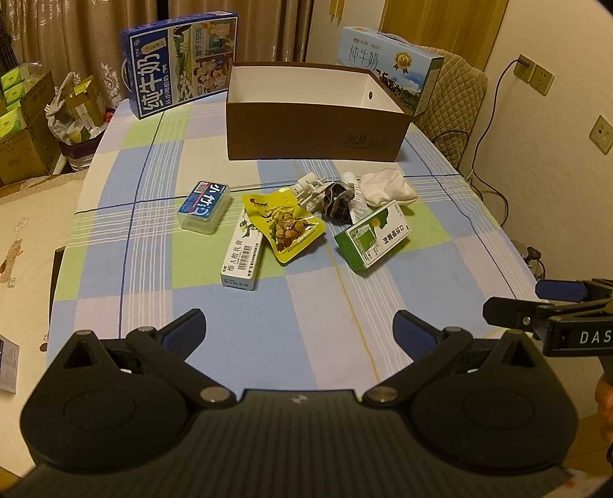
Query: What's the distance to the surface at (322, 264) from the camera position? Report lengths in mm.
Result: 390
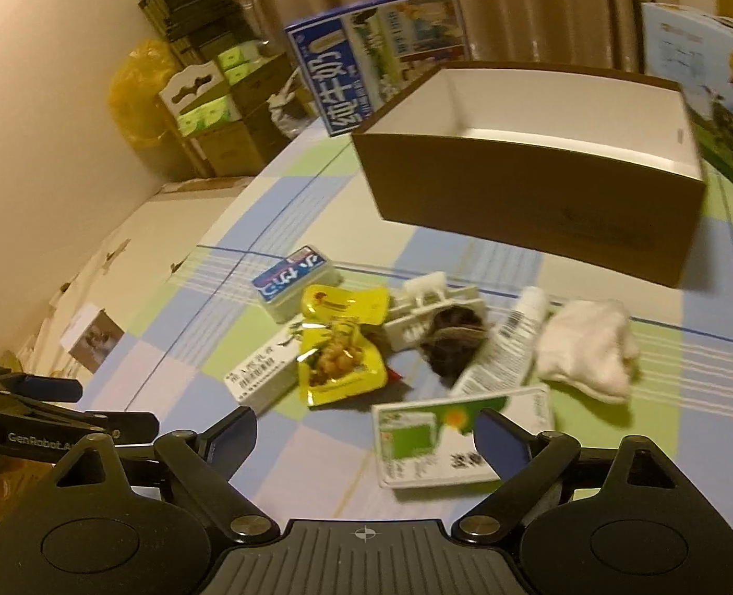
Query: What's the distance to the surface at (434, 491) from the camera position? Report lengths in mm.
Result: 244
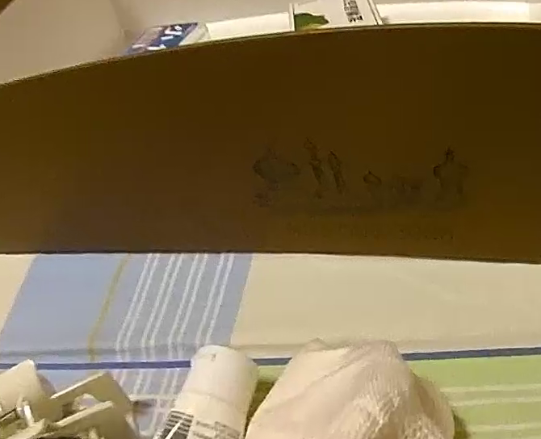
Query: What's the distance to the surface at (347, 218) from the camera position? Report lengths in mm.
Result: 260
